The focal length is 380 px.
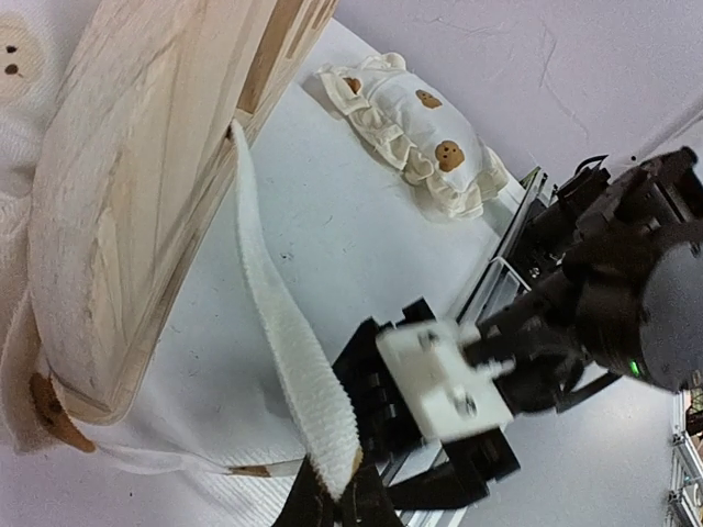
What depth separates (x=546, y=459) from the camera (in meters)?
0.284

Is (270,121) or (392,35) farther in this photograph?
(392,35)

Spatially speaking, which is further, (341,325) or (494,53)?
(494,53)

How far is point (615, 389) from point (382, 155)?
43.8 centimetres

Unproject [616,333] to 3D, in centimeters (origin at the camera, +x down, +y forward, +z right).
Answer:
(2.8, 11.2, 10.2)

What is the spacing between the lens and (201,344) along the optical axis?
0.741 ft

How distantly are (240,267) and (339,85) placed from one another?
0.858ft

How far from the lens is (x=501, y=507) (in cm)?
24.0

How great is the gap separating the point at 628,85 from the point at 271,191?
55.6 centimetres

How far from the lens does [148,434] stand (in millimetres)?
182

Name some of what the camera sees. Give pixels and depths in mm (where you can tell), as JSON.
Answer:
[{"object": "pillow", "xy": [412, 133], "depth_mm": 400}, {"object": "white tie", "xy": [288, 356]}]

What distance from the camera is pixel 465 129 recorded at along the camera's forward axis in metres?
0.418

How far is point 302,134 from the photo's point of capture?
378mm

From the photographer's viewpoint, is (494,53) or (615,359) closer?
(615,359)

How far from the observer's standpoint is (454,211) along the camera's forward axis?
1.273ft

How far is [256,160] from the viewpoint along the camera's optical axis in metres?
0.330

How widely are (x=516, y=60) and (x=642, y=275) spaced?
0.550 metres

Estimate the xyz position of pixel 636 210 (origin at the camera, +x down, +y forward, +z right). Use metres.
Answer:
(-0.025, 0.154, 0.155)
